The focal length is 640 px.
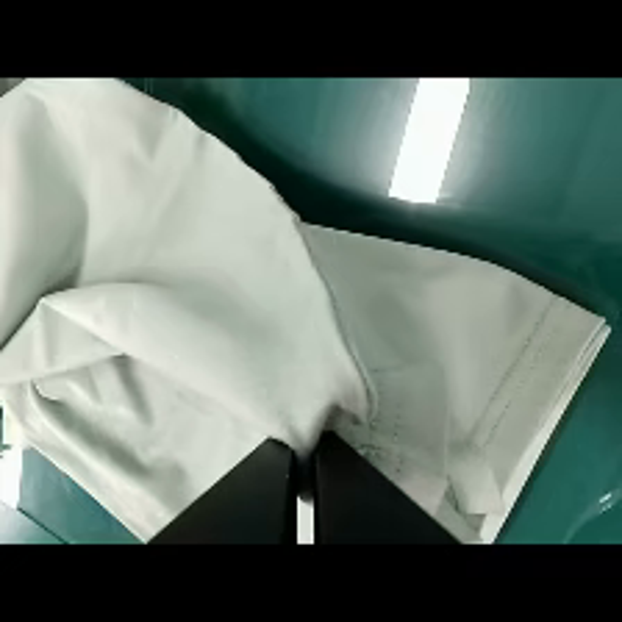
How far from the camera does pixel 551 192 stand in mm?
251

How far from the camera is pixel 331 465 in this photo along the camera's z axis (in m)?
0.138

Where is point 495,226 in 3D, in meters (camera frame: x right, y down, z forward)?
(0.093, -0.049, 0.264)

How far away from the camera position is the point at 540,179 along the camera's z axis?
25.2 centimetres

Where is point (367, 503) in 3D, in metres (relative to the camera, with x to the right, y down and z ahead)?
(0.018, 0.029, 0.117)

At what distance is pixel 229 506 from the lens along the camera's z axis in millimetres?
116

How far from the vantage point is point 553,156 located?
0.248 m

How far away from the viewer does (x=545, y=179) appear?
0.824ft

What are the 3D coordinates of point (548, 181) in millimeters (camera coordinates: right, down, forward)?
(109, -64, 251)

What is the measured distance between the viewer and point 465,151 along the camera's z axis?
26.3cm

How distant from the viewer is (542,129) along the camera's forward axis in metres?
0.248

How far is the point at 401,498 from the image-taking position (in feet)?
0.395
